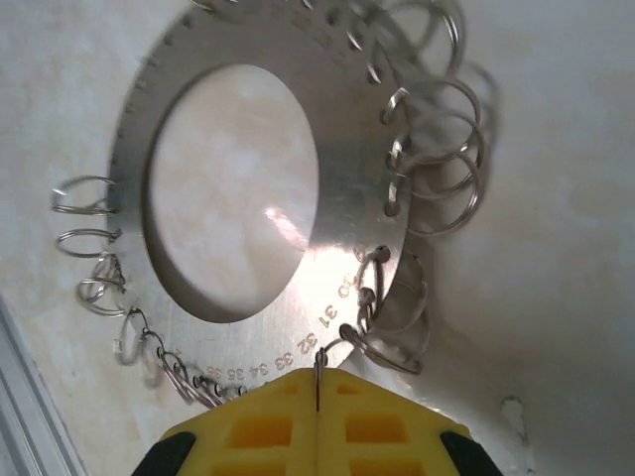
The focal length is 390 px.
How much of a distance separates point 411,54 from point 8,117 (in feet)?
0.74

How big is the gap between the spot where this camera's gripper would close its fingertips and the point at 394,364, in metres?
0.03

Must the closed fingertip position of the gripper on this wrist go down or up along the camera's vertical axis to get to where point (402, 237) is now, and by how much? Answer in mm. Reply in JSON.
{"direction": "up", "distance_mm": 36}

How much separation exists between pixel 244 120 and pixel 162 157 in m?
0.04

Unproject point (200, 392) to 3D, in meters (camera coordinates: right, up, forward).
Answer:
(-0.042, -0.053, 0.138)

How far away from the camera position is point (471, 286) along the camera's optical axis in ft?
0.33

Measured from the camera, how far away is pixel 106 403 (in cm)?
18.5

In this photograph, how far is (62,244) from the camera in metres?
0.20

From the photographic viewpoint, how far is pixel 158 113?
15.2 centimetres

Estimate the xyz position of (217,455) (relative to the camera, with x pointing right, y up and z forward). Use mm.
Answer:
(-15, -32, 58)

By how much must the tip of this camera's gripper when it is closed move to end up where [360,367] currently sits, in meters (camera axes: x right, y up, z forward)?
(0.012, -0.002, 0.023)

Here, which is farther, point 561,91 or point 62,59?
point 62,59

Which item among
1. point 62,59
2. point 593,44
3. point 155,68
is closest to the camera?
point 593,44

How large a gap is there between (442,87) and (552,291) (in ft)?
0.19

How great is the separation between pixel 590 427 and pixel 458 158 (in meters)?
0.07

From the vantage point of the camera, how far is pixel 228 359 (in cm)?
13.0

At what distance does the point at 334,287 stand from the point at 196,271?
0.07 meters

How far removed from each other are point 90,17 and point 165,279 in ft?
0.40

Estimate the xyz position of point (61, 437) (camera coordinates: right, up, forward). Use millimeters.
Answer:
(-139, -106, 209)

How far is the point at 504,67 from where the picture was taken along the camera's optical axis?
0.304 feet

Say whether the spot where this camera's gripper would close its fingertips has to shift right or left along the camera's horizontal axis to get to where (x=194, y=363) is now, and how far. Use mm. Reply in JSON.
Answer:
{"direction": "left", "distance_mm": 45}

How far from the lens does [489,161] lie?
9.6 cm

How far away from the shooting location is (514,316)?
0.312 ft

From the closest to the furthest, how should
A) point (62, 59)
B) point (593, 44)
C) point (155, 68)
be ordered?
1. point (593, 44)
2. point (155, 68)
3. point (62, 59)

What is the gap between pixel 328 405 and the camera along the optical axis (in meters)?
0.07

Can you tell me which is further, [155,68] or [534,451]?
[155,68]

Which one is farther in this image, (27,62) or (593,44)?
(27,62)
